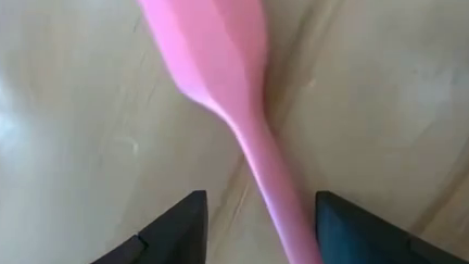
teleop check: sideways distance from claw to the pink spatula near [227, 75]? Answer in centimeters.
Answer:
left: 1.1 centimeters
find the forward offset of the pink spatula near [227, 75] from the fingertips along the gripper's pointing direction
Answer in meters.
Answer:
0.006 meters
